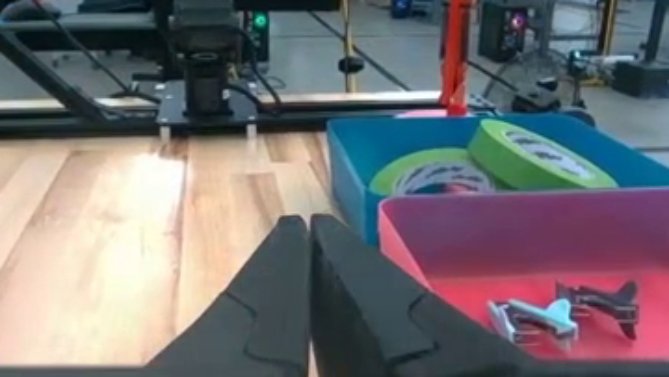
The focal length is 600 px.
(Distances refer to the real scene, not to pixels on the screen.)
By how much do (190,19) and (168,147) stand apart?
154mm

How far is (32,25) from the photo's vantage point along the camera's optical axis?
44.37 inches

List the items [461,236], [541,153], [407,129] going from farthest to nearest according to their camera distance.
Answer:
[407,129], [541,153], [461,236]

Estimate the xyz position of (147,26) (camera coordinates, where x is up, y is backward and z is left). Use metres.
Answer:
(0.335, -1.188, 0.387)

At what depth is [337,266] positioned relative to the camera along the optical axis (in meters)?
0.086

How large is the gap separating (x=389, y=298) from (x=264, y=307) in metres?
0.016

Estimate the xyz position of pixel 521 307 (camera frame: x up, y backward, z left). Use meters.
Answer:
(-0.075, -0.410, -0.117)

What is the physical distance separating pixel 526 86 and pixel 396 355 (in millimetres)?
2894

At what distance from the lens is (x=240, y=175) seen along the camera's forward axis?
629 millimetres

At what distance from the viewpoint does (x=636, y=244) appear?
488 mm

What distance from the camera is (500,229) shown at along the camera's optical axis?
46.1 centimetres

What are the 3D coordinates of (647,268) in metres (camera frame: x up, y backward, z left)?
(-0.058, -0.494, -0.233)

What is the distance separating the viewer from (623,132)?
3618mm

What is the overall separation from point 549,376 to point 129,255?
46.7 cm

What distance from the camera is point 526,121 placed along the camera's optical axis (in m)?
0.628

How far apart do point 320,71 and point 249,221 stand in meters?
3.433

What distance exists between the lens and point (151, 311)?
407 mm

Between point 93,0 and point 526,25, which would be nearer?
point 93,0

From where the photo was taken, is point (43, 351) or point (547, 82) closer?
point (43, 351)

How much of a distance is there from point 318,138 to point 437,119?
0.612 feet

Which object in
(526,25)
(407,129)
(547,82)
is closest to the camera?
(407,129)

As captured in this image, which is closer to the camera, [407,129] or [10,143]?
[407,129]

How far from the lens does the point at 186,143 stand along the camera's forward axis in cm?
71.1
